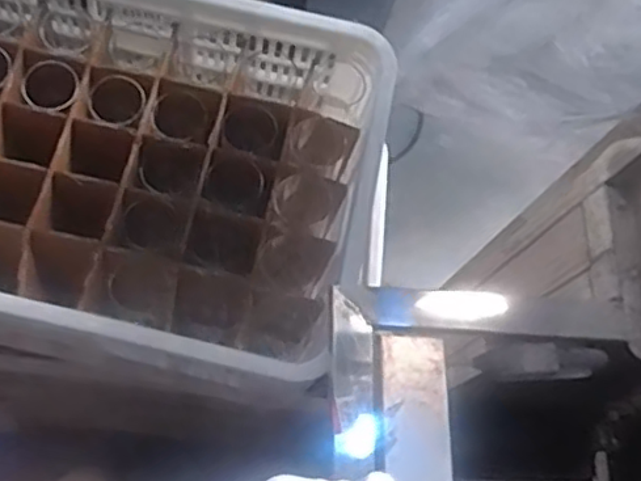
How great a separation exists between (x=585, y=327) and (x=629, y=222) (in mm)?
115

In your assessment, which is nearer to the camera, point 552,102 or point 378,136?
point 378,136

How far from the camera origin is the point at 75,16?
3.097 ft

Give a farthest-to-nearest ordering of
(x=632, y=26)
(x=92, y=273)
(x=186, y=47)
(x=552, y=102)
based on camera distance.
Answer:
(x=552, y=102)
(x=632, y=26)
(x=186, y=47)
(x=92, y=273)

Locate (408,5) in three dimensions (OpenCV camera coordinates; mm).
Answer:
(174, -474, 1564)

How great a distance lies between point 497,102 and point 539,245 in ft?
3.815

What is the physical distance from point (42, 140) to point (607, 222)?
63.0cm

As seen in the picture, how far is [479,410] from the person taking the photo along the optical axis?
1213 mm

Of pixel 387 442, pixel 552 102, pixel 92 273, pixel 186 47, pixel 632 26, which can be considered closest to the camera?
pixel 387 442

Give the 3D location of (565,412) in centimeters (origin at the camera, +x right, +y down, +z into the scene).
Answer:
(35.3, 25.0, 115.6)

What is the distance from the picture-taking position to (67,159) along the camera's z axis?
846mm

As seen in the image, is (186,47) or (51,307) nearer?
(51,307)

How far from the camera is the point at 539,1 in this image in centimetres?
175.2

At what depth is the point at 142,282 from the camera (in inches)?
32.26

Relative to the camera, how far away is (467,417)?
122.0 centimetres

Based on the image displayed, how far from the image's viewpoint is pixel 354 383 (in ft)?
2.364

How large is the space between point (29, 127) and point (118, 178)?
131mm

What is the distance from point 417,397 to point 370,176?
9.89 inches

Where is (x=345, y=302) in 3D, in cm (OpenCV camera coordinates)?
(2.3, 5.9, 74.1)

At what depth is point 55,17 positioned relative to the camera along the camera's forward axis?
0.959m

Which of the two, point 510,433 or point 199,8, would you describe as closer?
point 199,8

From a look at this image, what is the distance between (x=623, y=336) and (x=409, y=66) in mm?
960

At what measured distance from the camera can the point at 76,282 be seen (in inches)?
31.70
